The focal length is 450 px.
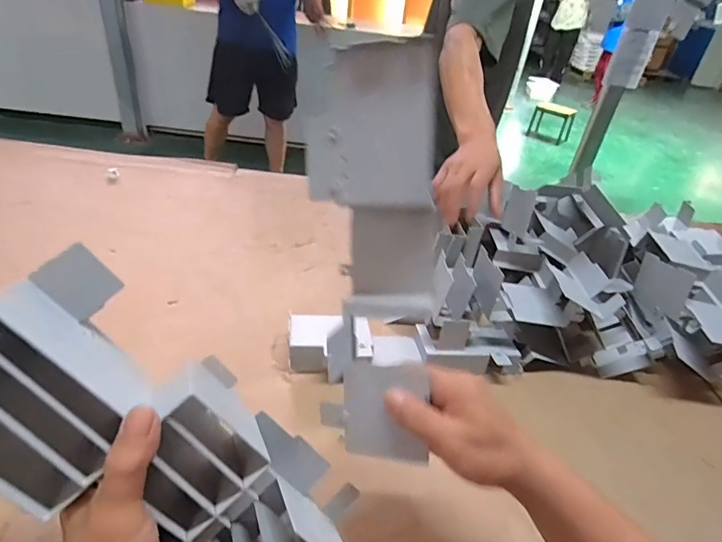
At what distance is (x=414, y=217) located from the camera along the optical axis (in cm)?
35.0

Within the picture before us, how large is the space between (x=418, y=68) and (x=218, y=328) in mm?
492

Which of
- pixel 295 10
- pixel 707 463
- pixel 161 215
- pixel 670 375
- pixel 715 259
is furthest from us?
pixel 295 10

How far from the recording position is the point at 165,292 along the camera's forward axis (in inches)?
27.67

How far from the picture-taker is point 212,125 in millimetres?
2384

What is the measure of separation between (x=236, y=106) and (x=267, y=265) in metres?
1.842

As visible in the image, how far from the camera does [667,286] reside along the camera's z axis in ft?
2.149

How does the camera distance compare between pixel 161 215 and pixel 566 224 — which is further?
pixel 161 215

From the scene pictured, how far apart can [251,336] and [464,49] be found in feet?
1.963

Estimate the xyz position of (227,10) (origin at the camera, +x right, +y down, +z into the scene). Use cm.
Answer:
(-60.3, -117.2, 202.4)

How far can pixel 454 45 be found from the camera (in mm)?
785

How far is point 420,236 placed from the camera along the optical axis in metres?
0.354

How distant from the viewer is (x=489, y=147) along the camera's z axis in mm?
687

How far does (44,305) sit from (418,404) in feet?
0.881

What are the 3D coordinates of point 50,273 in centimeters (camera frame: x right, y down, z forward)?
(-20.6, 0.2, 29.8)

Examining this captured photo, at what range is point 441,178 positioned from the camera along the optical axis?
0.693m

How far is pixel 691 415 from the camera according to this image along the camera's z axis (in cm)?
59.6

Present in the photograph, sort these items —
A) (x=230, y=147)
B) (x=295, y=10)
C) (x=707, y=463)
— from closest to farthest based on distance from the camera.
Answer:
(x=707, y=463) < (x=295, y=10) < (x=230, y=147)

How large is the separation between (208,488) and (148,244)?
60.5 centimetres

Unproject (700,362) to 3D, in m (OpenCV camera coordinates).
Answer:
(0.464, 0.125, 0.614)

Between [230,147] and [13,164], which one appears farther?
[230,147]

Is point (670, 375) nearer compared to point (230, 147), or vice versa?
point (670, 375)

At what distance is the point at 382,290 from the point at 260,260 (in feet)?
1.541
